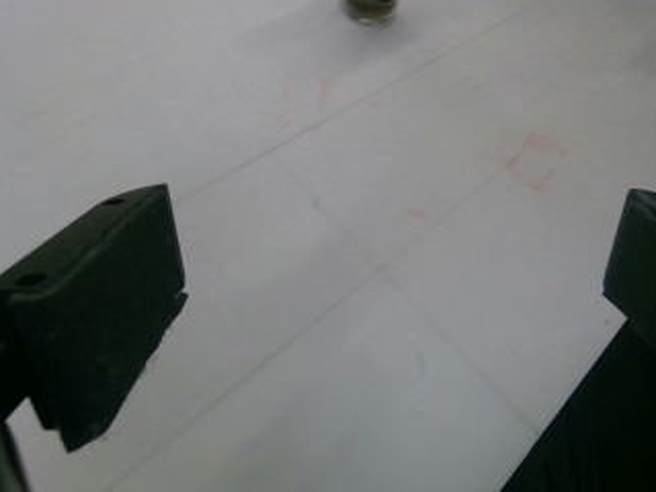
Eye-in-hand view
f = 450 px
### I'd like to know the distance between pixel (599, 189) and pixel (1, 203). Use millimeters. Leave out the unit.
329

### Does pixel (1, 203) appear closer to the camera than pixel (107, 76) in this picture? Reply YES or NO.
YES.

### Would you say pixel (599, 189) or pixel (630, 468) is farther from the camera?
pixel (599, 189)

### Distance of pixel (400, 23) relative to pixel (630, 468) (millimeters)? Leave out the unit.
308

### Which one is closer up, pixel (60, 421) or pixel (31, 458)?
pixel (60, 421)

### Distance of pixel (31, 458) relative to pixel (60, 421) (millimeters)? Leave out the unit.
136

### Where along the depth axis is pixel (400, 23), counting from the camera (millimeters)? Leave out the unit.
322

